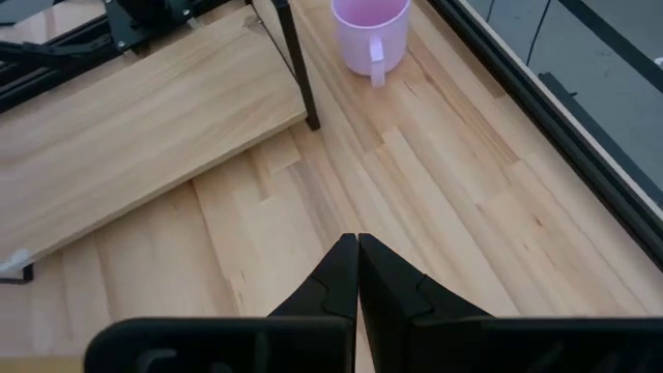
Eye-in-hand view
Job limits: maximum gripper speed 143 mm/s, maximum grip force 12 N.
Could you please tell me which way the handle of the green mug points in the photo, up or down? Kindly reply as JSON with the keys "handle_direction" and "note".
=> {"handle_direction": "down", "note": "The mug is light purple, not green."}
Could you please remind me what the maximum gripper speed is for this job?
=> The maximum gripper speed is 143 mm/s.
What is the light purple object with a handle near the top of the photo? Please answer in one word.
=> Mug
In the photo, does the light purple mug at [370, 32] appear to the left of the hand? True or false?
=> false
For the dark rail at [539, 104], what's the left/right correction for the gripper?
=> 0.224 metres right
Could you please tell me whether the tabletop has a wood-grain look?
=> Yes, it does.
